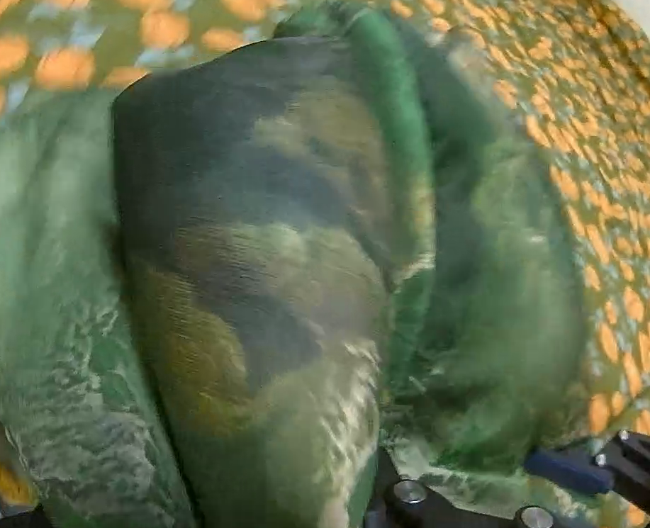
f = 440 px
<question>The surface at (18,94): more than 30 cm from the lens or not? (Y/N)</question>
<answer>N.</answer>
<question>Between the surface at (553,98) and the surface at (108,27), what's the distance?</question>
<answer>63.2 cm</answer>
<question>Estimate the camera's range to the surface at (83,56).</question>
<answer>Approximately 21.4 cm.</answer>
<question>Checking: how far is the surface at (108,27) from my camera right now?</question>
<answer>The depth is 23.3 cm.</answer>
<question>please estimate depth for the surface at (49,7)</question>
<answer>22.0 cm or so.</answer>
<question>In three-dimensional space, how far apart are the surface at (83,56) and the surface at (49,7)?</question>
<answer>Estimated: 6.8 cm.</answer>
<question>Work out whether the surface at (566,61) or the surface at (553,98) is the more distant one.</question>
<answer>The surface at (566,61) is deeper.</answer>
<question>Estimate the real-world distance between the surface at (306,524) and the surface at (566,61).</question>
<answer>About 108.9 cm, straight-line.</answer>
